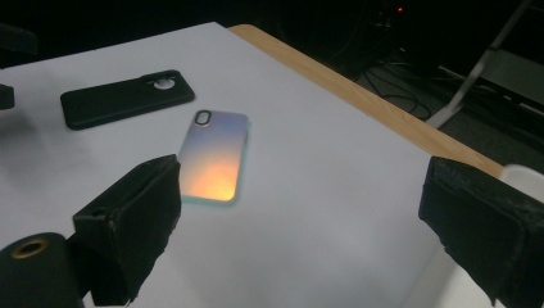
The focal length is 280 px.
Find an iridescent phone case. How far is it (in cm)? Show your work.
Position in the image: (214, 157)
Opposite edges: (180, 151), (241, 162)
Size in the image = √((241 − 180)² + (162 − 151)²) = 62 px
Actual size ≈ 7.4 cm
Depth = focal length × actual size / size in the image = 280 × 7.4 / 62 = 33.4 cm
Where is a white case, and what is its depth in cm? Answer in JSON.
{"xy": [522, 176], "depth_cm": 23.9}
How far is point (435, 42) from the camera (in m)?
1.535
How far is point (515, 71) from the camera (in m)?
1.274
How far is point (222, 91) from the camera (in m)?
0.431
